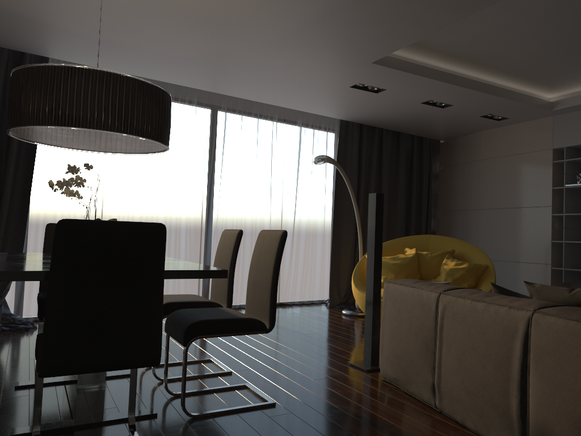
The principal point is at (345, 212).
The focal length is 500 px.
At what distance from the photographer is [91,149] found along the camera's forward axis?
3.08m

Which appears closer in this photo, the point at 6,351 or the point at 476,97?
the point at 6,351

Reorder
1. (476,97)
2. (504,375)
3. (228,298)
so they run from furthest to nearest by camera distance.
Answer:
(476,97)
(228,298)
(504,375)

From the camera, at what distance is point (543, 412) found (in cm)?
196

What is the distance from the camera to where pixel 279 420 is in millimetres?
2514

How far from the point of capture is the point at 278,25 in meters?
3.74

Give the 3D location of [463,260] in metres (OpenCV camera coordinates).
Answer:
(1.32, 0.53, 5.57)

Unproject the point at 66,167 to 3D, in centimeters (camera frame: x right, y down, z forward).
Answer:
(-286, -46, 512)

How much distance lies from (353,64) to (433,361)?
112 inches

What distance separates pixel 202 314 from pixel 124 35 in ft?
8.47

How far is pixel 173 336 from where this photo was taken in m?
2.65

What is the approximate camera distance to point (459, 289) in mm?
2699

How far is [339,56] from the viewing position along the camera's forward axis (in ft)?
14.2

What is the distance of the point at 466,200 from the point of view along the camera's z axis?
7268 millimetres

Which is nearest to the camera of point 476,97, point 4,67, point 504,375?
point 504,375

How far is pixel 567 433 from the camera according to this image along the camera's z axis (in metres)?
1.84

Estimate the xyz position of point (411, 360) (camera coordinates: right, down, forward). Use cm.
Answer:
(38, 85, 288)

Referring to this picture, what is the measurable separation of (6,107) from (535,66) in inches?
200

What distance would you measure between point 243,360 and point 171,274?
1666 millimetres

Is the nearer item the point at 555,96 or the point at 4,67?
the point at 4,67

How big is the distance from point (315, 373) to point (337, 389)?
0.38m

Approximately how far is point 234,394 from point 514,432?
158 cm

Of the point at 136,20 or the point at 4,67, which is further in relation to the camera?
the point at 4,67
